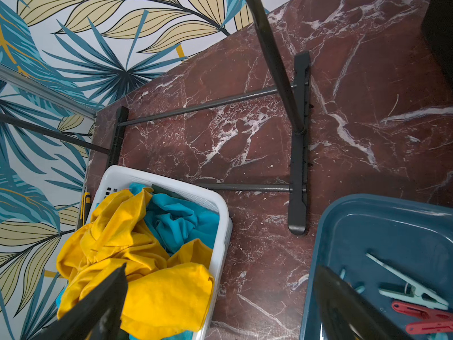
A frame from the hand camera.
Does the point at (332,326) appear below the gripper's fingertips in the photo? yes
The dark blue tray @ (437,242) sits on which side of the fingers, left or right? right
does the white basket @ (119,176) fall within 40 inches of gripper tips yes
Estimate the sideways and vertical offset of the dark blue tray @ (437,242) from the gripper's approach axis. 0.262 meters to the right and 0.092 meters down
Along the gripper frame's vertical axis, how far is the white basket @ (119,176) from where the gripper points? 0.131 meters down
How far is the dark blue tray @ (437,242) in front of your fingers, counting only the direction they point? approximately 0.108 meters
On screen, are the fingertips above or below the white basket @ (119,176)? below
